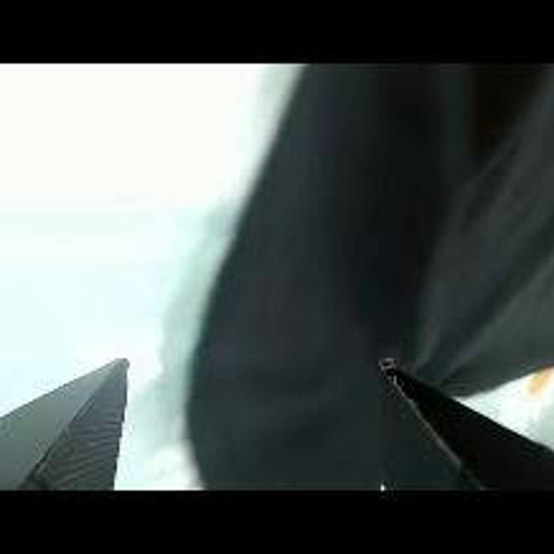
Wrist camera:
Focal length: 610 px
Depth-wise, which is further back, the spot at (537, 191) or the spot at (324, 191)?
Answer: the spot at (537, 191)
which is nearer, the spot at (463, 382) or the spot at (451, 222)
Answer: the spot at (451, 222)
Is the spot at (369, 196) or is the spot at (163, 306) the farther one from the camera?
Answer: the spot at (369, 196)
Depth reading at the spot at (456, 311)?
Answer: about 38.1 centimeters
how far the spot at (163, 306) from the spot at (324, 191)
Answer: about 8.5 centimeters
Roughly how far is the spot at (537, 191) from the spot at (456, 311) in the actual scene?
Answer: about 8.6 centimeters
